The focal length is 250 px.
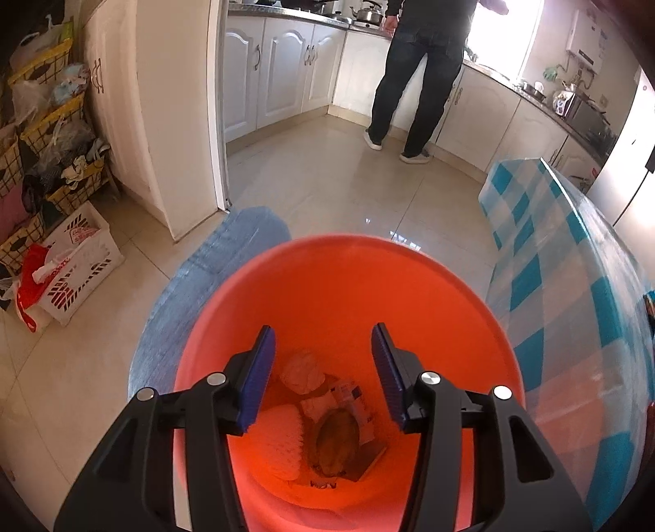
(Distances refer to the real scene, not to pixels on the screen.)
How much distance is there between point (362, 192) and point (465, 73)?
1115 millimetres

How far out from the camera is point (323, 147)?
4.272ft

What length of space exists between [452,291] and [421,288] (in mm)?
22

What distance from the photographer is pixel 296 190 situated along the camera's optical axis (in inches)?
40.19

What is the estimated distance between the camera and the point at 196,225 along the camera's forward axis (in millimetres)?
813

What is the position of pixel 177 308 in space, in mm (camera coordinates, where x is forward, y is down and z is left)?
(147, 28, 99)

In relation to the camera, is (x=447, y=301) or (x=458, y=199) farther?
(x=458, y=199)

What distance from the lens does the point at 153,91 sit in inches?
15.19

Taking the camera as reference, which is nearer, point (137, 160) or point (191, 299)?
point (191, 299)

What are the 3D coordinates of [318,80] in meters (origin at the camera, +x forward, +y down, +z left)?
(1.319, -1.228, 0.038)

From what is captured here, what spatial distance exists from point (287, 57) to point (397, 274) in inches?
54.02

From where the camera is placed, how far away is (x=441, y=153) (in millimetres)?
1494

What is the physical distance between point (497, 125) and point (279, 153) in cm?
138.3

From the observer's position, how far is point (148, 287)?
2.082 feet

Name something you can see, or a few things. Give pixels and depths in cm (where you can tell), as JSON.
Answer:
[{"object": "white slotted crate", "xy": [77, 262]}, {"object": "person", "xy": [440, 75], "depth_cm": 91.8}, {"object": "pale tiled floor", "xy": [348, 192], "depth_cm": 107.6}, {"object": "orange bucket", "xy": [470, 310], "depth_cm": 15.0}]

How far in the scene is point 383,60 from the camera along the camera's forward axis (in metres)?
1.218

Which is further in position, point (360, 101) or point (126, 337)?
point (360, 101)

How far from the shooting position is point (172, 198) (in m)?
0.658
